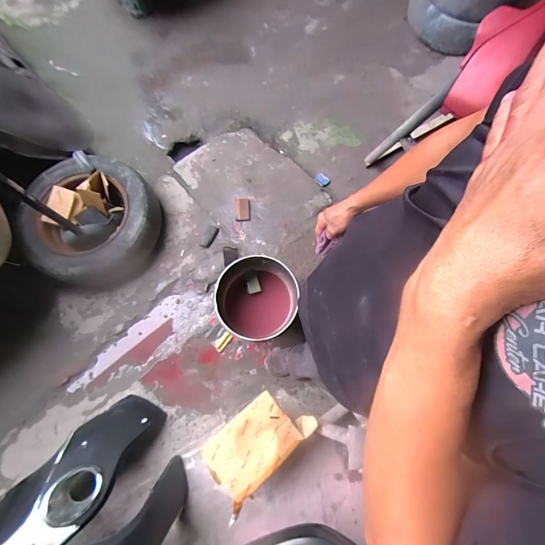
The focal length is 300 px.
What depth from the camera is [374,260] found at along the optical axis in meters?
0.329

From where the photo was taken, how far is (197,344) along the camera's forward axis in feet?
4.351

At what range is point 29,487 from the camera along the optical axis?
1.049 m

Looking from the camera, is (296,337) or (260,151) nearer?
(296,337)

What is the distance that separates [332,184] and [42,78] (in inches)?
65.19

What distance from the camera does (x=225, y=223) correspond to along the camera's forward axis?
1.453m

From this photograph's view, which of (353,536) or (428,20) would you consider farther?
(428,20)

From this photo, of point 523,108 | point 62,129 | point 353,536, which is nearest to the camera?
point 523,108

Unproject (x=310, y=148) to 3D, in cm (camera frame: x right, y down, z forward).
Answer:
(20.3, -66.5, 160.6)

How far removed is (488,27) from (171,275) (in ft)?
4.519

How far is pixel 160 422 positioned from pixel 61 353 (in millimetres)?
533

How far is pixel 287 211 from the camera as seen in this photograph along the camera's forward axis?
1.481 metres

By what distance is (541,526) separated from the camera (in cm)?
17.0

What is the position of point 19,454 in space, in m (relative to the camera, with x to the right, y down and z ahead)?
(-1.033, 0.742, 1.219)

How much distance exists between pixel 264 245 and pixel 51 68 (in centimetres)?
156.0

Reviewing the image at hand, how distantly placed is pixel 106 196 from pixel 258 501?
1426mm

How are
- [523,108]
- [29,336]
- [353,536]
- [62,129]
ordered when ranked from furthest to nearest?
[62,129]
[29,336]
[353,536]
[523,108]

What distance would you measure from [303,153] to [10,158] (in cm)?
131.7

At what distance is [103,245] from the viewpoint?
1.236 metres

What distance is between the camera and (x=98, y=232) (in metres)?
1.267

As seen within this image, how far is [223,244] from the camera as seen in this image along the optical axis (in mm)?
1421

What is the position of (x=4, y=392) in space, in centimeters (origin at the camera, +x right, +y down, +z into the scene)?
(-114.0, 51.1, 126.9)

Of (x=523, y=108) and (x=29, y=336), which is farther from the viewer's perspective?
(x=29, y=336)
